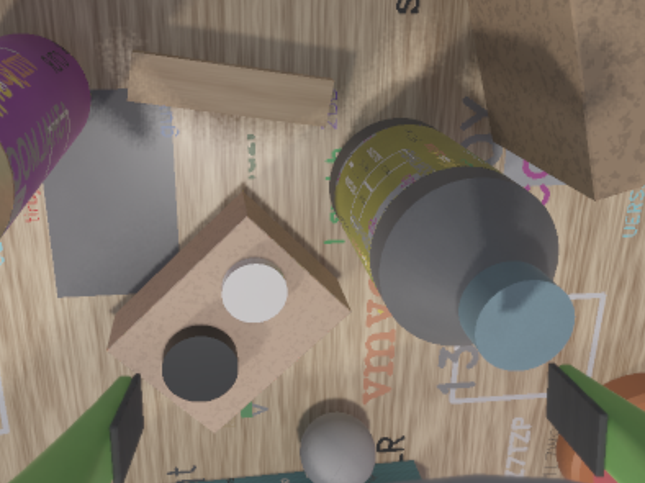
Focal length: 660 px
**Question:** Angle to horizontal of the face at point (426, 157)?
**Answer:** 90 degrees.

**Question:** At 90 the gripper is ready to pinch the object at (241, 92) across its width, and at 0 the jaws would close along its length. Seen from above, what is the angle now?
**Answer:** 10 degrees.

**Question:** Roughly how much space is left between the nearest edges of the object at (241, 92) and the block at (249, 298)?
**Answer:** 3.7 centimetres.

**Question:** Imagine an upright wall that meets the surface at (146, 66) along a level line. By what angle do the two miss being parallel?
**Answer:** 90 degrees.

